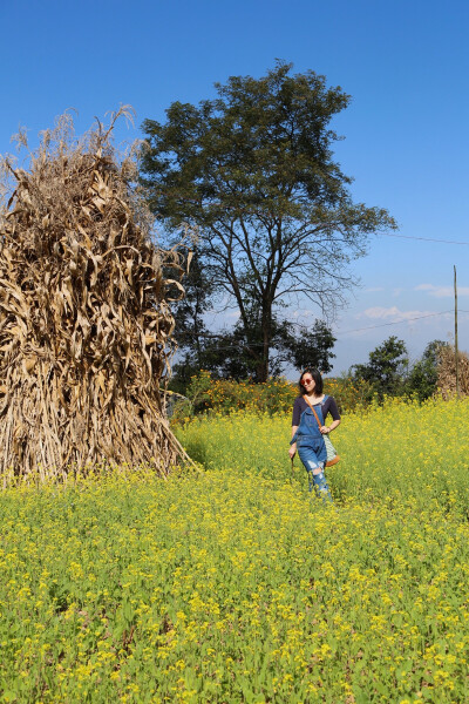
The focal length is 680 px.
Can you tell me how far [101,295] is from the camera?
9094 millimetres

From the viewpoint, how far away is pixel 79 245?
8.86 m

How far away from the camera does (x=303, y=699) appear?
3855 mm

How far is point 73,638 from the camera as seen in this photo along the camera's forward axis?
4.50 metres

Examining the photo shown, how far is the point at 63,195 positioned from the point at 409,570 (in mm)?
6482

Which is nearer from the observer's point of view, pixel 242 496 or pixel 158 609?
pixel 158 609

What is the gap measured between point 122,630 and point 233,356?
24187mm

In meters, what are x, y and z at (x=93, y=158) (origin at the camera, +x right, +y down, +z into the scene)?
(-2.00, -2.72, 9.64)

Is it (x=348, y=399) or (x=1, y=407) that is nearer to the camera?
(x=1, y=407)

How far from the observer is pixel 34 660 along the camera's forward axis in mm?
4445

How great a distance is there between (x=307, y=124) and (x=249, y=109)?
2643mm

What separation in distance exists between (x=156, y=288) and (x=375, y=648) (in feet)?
21.1

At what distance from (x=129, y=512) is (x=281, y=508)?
1635 millimetres

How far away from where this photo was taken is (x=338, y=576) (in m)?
5.52

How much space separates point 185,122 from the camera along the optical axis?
29.0m

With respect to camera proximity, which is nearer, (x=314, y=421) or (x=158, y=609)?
(x=158, y=609)

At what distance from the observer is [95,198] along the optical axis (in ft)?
30.6

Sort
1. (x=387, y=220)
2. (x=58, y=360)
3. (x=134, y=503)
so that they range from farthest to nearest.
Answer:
(x=387, y=220) → (x=58, y=360) → (x=134, y=503)

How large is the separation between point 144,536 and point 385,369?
65.7 ft

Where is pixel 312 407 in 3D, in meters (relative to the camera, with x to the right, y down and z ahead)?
(0.99, 0.70, 8.62)

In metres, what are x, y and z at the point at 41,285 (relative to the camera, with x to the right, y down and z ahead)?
(-2.59, -0.89, 9.15)

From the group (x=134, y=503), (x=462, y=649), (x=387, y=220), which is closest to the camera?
(x=462, y=649)

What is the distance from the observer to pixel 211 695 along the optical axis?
3990 millimetres
